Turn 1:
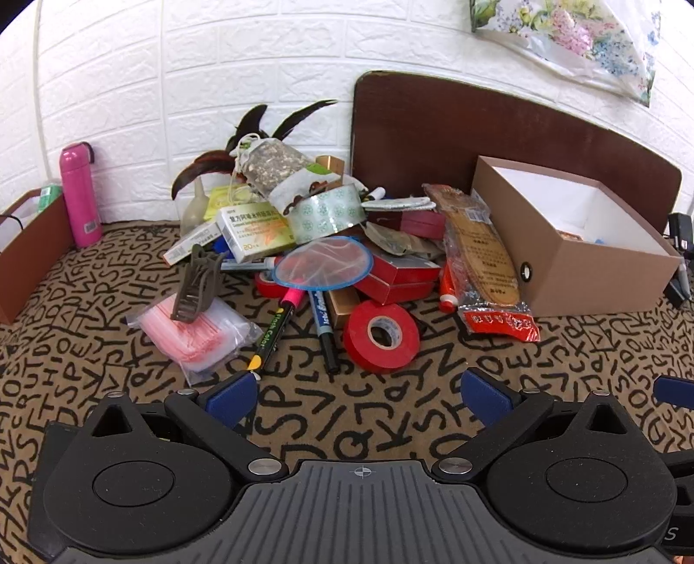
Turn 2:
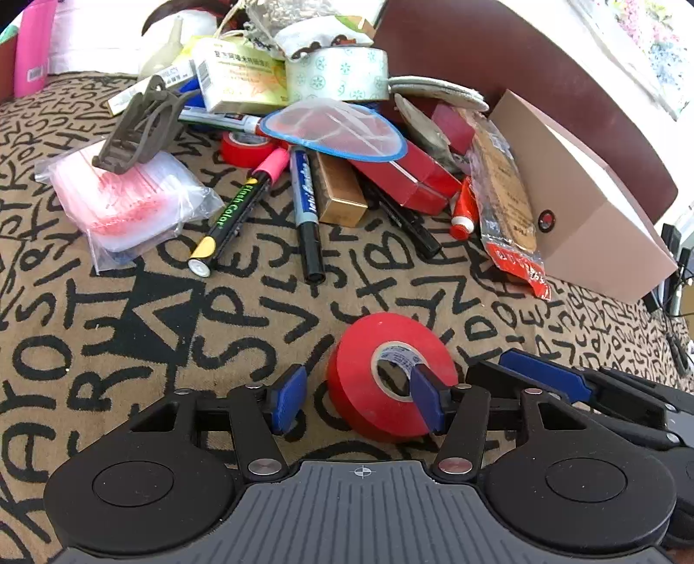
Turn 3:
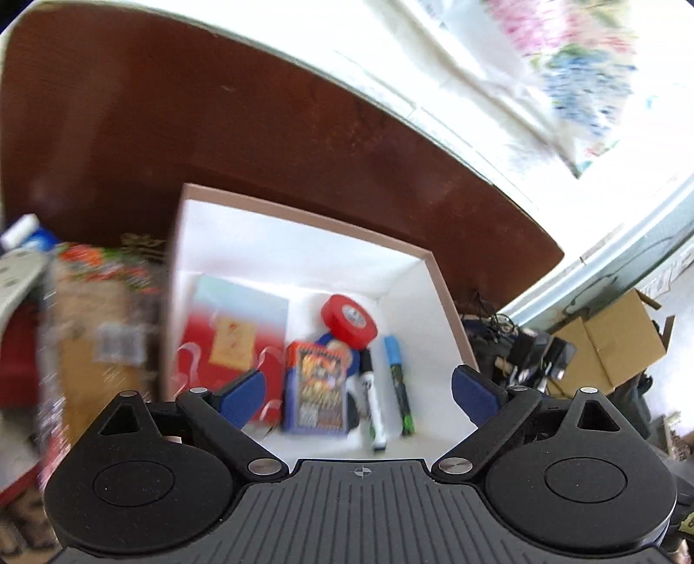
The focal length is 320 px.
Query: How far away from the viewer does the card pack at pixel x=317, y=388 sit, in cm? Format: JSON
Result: {"answer_cm": 29.9}
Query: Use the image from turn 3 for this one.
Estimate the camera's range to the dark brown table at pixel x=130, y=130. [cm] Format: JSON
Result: {"answer_cm": 17.7}
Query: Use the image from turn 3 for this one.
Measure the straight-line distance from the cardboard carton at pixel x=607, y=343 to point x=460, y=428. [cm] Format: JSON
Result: {"answer_cm": 114.1}
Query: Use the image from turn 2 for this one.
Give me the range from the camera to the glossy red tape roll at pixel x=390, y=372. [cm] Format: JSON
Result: {"answer_cm": 18.1}
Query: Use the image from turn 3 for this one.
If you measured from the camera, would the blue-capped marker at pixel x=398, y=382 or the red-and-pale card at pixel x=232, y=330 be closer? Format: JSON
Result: {"answer": "red-and-pale card"}
